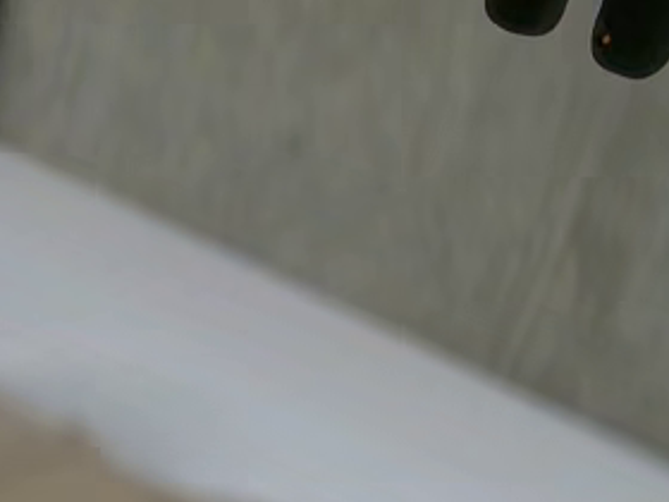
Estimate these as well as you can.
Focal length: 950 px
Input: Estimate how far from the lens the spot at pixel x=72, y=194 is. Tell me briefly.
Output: 79.8 centimetres from the camera.
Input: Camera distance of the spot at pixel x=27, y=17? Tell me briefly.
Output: About 86.6 centimetres from the camera.
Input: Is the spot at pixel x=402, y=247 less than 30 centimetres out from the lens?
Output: no
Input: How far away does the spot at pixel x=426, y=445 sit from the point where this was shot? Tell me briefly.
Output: Depth: 54.4 centimetres.
